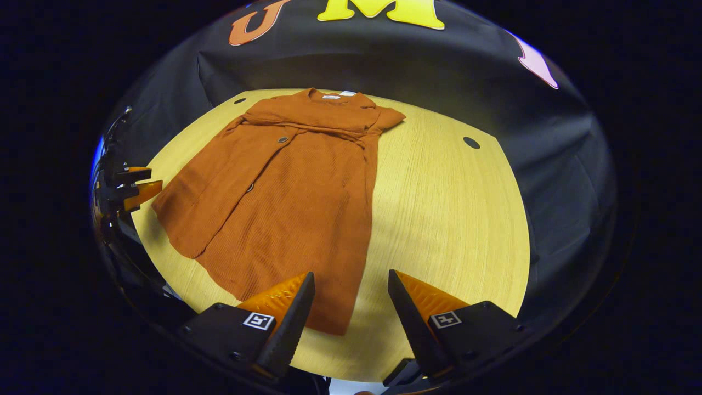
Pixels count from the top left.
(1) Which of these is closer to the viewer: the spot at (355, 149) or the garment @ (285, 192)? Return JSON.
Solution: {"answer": "garment @ (285, 192)"}
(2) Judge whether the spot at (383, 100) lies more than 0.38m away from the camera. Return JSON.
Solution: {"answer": true}
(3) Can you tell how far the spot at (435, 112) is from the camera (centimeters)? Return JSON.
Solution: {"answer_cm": 48.7}
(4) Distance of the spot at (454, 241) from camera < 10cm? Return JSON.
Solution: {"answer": false}
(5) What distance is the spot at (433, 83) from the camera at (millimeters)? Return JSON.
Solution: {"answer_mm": 378}
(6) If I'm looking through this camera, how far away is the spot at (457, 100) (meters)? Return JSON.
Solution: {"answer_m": 0.400}
